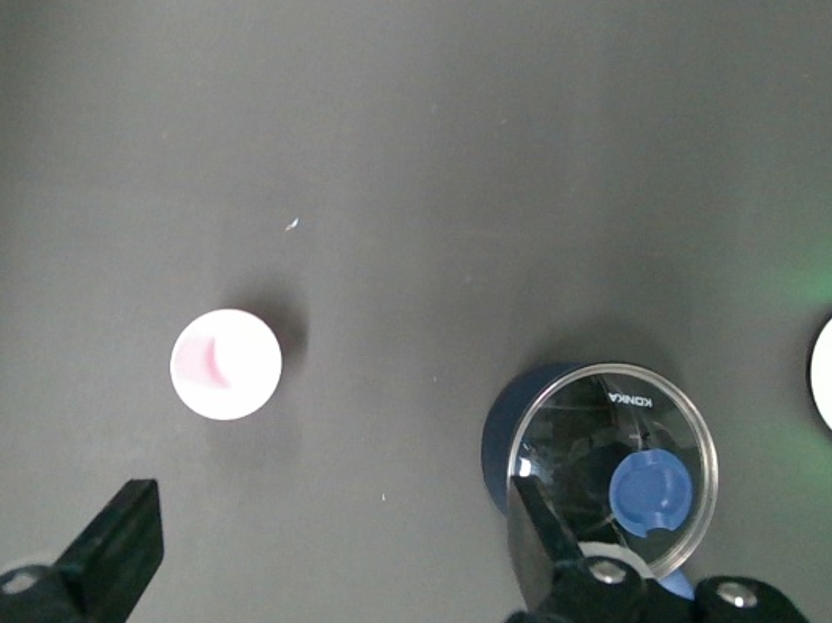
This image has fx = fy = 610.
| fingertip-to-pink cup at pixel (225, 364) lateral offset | 0.104 m to the left. |
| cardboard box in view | N. |
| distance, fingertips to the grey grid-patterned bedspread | No grey grid-patterned bedspread in view. |
